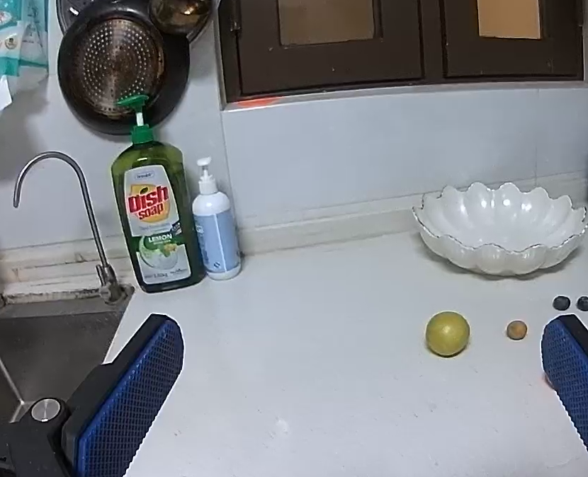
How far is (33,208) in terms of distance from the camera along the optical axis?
70.4 centimetres

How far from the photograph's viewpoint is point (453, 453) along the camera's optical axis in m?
0.33

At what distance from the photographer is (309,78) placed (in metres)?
0.74

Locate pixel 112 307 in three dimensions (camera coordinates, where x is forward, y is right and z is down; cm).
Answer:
(67.2, -30.2, 11.8)

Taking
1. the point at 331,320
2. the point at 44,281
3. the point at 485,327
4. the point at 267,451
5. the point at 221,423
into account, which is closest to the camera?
the point at 267,451

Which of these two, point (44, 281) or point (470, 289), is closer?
point (470, 289)

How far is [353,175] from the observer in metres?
0.74

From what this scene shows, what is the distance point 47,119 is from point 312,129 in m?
0.47

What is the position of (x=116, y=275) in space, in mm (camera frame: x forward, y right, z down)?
(734, -319, 71)

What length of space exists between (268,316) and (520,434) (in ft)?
1.14

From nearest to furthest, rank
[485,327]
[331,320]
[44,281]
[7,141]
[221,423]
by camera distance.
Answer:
[221,423] → [485,327] → [331,320] → [7,141] → [44,281]

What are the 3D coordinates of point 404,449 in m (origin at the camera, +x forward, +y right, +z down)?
(0.342, 0.089, 0.187)

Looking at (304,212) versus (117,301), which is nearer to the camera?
(117,301)

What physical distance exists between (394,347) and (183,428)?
9.74 inches

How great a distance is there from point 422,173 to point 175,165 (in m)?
0.43

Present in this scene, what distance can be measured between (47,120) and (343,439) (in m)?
0.67

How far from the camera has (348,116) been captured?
0.70m

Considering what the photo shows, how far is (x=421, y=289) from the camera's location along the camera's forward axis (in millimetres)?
582

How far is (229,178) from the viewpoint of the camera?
0.72m

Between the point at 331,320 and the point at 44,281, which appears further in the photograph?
the point at 44,281

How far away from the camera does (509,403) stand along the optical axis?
0.36 meters

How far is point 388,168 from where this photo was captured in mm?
742

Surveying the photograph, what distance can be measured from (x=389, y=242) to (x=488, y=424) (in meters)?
0.43
